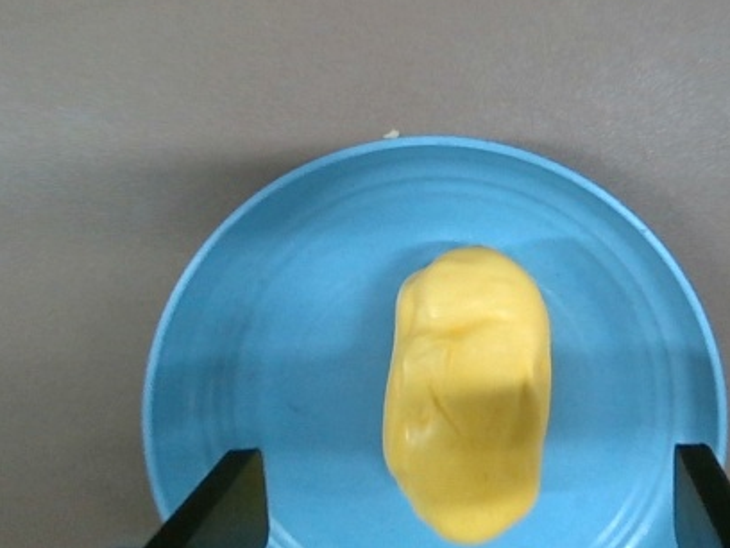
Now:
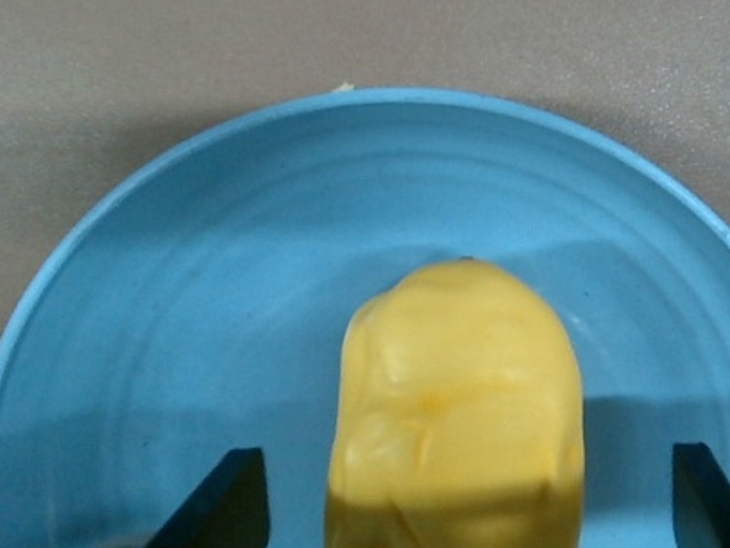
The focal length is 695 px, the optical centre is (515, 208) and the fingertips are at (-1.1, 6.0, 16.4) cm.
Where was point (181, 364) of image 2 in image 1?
[277, 322]
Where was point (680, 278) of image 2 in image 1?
[620, 263]
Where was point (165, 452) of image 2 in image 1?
[265, 385]
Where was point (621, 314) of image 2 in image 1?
[581, 289]
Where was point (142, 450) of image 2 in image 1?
[249, 383]
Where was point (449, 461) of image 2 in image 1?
[466, 364]
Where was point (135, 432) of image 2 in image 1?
[244, 370]
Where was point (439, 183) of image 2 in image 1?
[456, 198]
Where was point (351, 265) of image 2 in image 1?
[397, 254]
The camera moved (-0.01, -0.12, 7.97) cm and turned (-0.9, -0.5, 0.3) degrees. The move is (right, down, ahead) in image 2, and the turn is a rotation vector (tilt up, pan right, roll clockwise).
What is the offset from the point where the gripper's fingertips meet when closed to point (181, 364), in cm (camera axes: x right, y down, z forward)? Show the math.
Same point in image 1: (277, 322)
Lens distortion: small
Without the rotation = (277, 322) rotated by (0.9, 0.5, -0.3) degrees = (285, 312)
Parallax in x = 285 - 181 = 104 px
Pixels from centre = 285 - 515 = -230 px
Depth = (focal length * move right - pixels from centre * move ahead) / parallax = (695 * (-0.01) - (-230) * 7.97) / 104 = (-6.95 - (-1833.1)) / 104 = 1826.15 / 104 = 17.6 cm
Right of the camera = (x - centre x) * depth / focal length = (181 - 515) * 17.6 / 695 = -8.5 cm
Down from the camera = (y - centre y) * depth / focal length = (364 - 208) * 17.6 / 695 = 4.0 cm
From the fingertips = (right, down, depth) - fingertips = (-8.5, 4.0, 17.6) - (-1.1, 6.0, 16.4) = (-7.4, -2.0, 1.2) cm
Would the fingertips close on that exact spot? no
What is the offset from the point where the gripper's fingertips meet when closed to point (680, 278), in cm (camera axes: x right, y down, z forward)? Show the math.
Same point in image 1: (620, 263)
Lens distortion: small
Without the rotation = (620, 263) rotated by (0.9, 0.5, -0.3) degrees = (626, 252)
Parallax in x = 626 - 680 = -54 px
Pixels from centre = 626 - 515 = 111 px
Depth = (focal length * move right - pixels from centre * move ahead) / parallax = (695 * (-0.01) - 111 * 7.97) / (-54) = (-6.95 - 884.67) / (-54) = -891.62 / (-54) = 16.5 cm
Right of the camera = (x - centre x) * depth / focal length = (680 - 515) * 16.5 / 695 = 3.9 cm
Down from the camera = (y - centre y) * depth / focal length = (278 - 208) * 16.5 / 695 = 1.7 cm
From the fingertips = (right, down, depth) - fingertips = (3.9, 1.7, 16.5) - (-1.1, 6.0, 16.4) = (5.0, -4.3, 0.1) cm
Would the fingertips close on that exact spot? no
